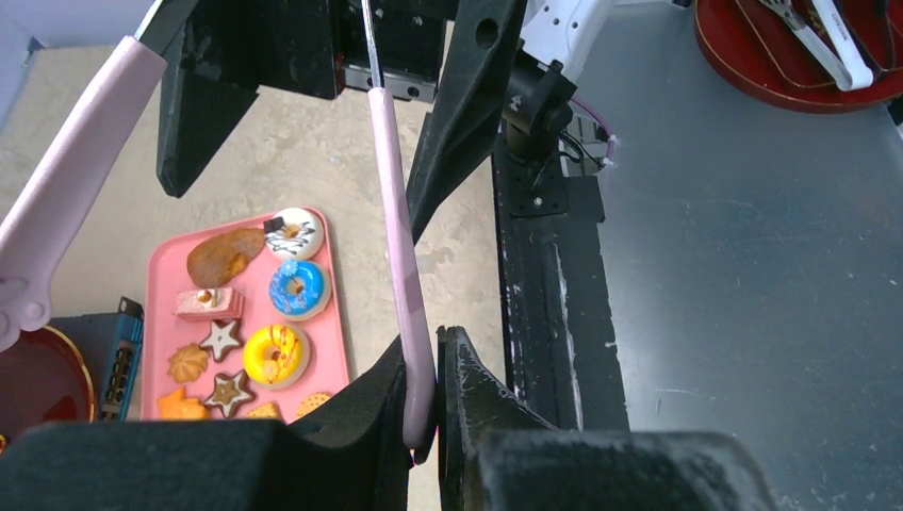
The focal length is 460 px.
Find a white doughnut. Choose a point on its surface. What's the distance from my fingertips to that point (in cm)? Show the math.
Where the fingertips would meet: at (434, 337), depth ≈ 14.8 cm
White doughnut: at (293, 242), depth ≈ 52.2 cm
Forward = object depth - fingertip depth = 52.2 - 14.8 = 37.4 cm
Right of the fingertips ≈ -18.1 cm
Down from the fingertips ≈ -4.5 cm
Total distance = √(forward² + right² + down²) = √(37.4² + (-18.1)² + (-4.5)²) = 41.8 cm
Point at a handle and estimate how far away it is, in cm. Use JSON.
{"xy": [42, 223], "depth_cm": 12.1}
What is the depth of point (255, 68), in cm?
21.2
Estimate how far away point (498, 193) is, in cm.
56.5
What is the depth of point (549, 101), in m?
0.454
